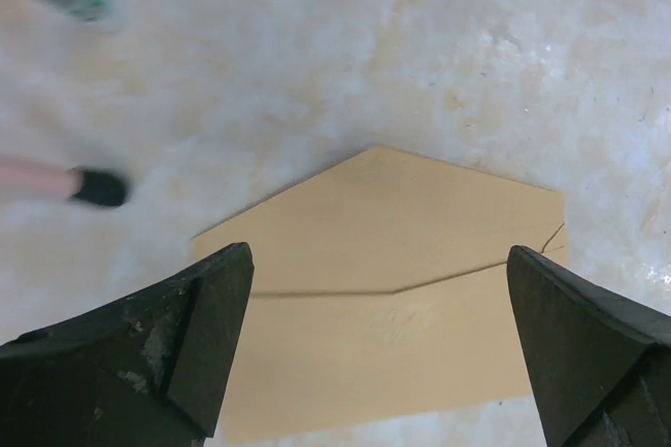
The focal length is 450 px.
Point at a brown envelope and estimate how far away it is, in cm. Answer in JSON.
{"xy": [379, 339], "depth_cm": 26.8}
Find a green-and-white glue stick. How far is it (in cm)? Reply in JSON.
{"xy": [75, 2], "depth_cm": 19.0}
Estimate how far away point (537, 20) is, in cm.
25.3
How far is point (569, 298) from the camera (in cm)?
9.9
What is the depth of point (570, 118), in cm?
26.2
